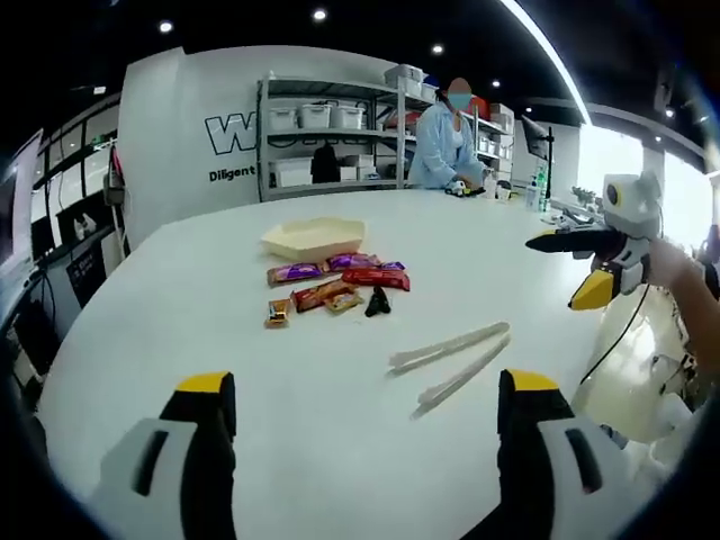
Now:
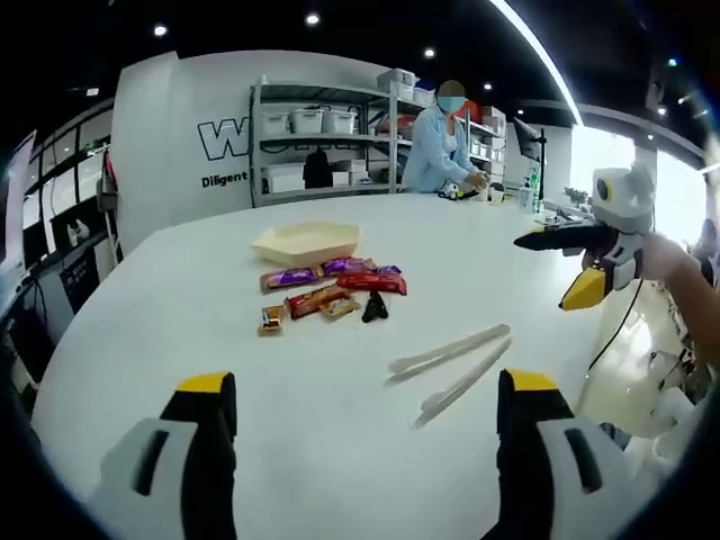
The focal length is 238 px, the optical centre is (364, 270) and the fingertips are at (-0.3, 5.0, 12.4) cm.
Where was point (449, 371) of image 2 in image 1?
[448, 365]
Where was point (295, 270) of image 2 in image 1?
[301, 265]
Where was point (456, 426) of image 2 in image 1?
[452, 419]
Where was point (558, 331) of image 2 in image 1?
[561, 330]
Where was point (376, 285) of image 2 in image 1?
[380, 280]
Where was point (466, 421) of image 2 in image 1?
[464, 415]
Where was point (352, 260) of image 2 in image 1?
[358, 256]
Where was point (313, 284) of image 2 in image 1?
[318, 278]
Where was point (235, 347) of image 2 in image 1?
[241, 341]
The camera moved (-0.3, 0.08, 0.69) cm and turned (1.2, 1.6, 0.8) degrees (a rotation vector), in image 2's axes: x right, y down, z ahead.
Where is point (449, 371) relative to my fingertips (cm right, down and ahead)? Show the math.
Match in image 1: (448, 365)
Lens distortion: too large to triangulate
Estimated depth ≈ 18.5 cm
Right of the camera ≈ 7.4 cm
Down from the camera ≈ 8.8 cm
From the fingertips = (right, down, depth) − fingertips = (7.4, 8.8, 18.5) − (-0.3, 5.0, 12.4) = (7.7, 3.8, 6.1) cm
Would the fingertips close on that exact spot? no
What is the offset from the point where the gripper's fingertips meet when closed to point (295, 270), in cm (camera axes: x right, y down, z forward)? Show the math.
Match in image 1: (301, 265)
Lens distortion: small
Corrected for the turn = (301, 265) rotated by (-1.2, -1.6, -0.8) degrees = (294, 271)
Disparity in x = 294 − 295 = -1 px, too small to triangulate
Estimated depth ≈ 33.2 cm
Right of the camera ≈ -10.0 cm
Down from the camera ≈ 0.0 cm
From the fingertips = (right, down, depth) − fingertips = (-10.0, 0.0, 33.2) − (-0.3, 5.0, 12.4) = (-9.7, -5.0, 20.8) cm
Would the fingertips close on that exact spot? no
